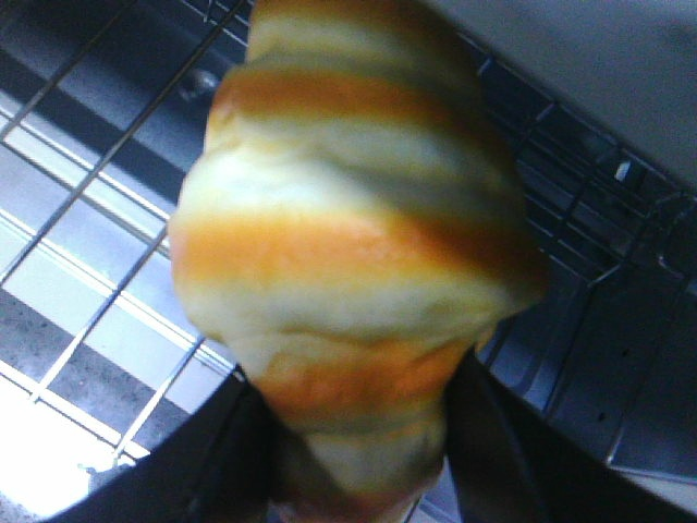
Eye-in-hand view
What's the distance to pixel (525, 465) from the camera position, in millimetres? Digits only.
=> 71
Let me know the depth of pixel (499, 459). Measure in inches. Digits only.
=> 3.1
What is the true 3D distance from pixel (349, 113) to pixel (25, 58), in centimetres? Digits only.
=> 17.6
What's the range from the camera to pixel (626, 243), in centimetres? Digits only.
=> 23.8
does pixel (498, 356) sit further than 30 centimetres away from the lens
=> No.
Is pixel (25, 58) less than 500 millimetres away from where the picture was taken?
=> Yes.
